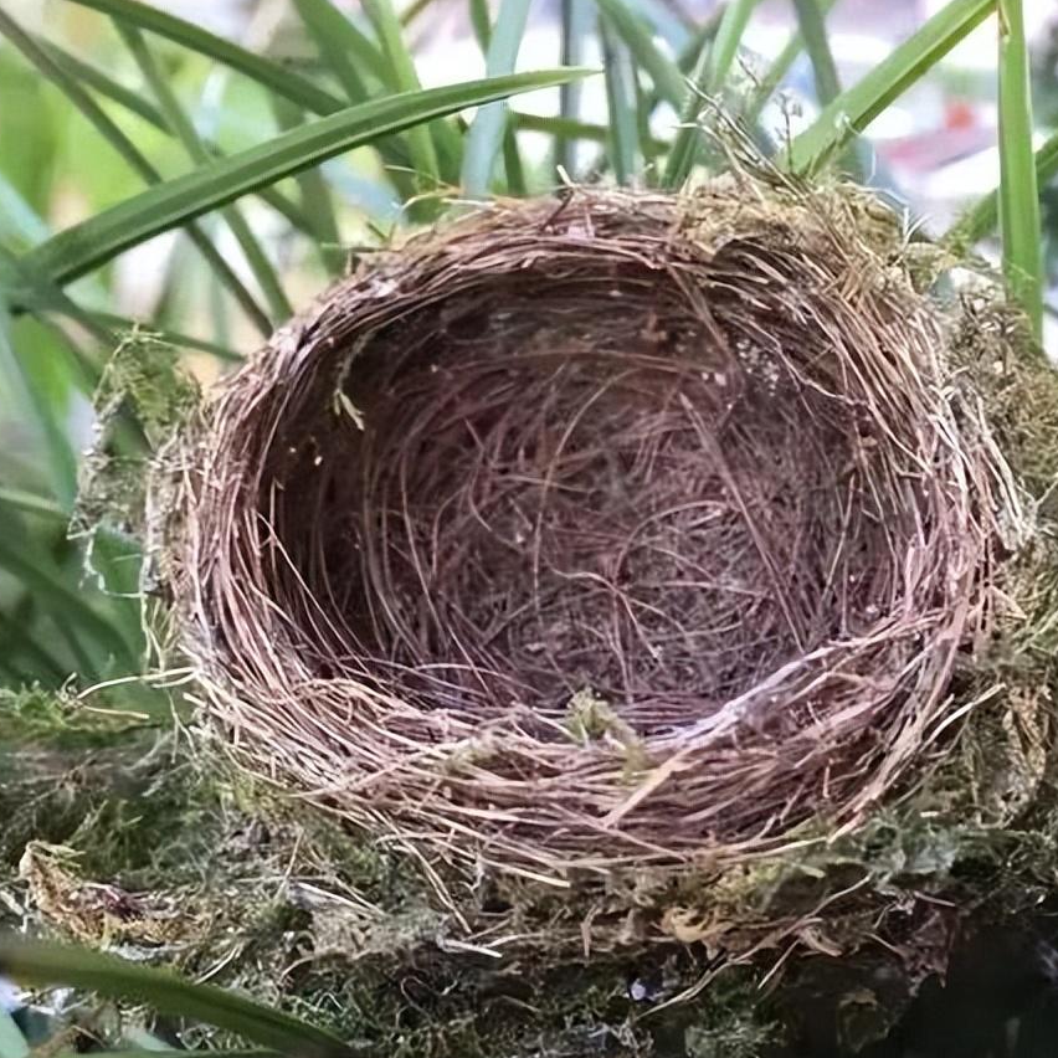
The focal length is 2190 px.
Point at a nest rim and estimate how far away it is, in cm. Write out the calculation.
Pixel: (594, 749)
Edges: (200, 664), (1012, 478)
Apparent size = √((1012 − 200)² + (664 − 478)²) = 833 px
Real size ≈ 10.0 cm
Distance from the camera = focal length × real size / apparent size = 2190 × 10.0 / 833 = 26.3 cm
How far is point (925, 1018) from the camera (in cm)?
27.5
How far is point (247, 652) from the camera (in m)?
0.271
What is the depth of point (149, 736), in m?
0.281
